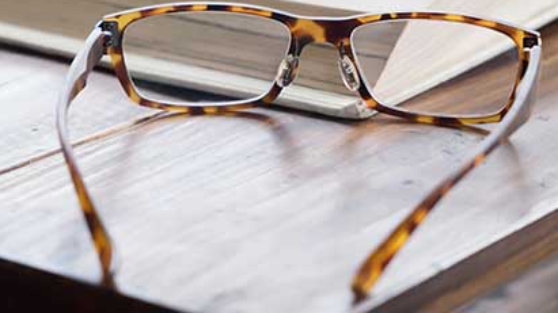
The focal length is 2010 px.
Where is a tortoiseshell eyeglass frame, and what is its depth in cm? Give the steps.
Pixel: (302, 39)
Endpoints: (57, 105), (530, 109)
Size in pixels = sqrt((530 - 57)^2 + (109 - 105)^2) = 473 px
Real size ≈ 15.2 cm
Distance from the camera = focal length * real size / size in pixels = 2010 * 15.2 / 473 = 64.6 cm
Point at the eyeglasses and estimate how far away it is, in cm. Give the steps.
Pixel: (269, 68)
Endpoints: (65, 80), (534, 84)
Size in pixels = sqrt((534 - 65)^2 + (84 - 80)^2) = 469 px
Real size ≈ 15.9 cm
Distance from the camera = focal length * real size / size in pixels = 2010 * 15.9 / 469 = 68.1 cm
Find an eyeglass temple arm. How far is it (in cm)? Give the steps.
Pixel: (445, 184)
Endpoints: (353, 296), (541, 54)
Size in pixels = sqrt((541 - 353)^2 + (296 - 54)^2) = 306 px
Real size ≈ 8.5 cm
Distance from the camera = focal length * real size / size in pixels = 2010 * 8.5 / 306 = 55.8 cm
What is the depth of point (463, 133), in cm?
64.7
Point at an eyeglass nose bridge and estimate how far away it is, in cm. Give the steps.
Pixel: (342, 64)
Endpoints: (281, 60), (357, 69)
Size in pixels = sqrt((357 - 281)^2 + (69 - 60)^2) = 77 px
Real size ≈ 2.5 cm
Distance from the camera = focal length * real size / size in pixels = 2010 * 2.5 / 77 = 65.3 cm
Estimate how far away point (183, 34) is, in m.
0.708
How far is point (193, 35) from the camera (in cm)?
70.6
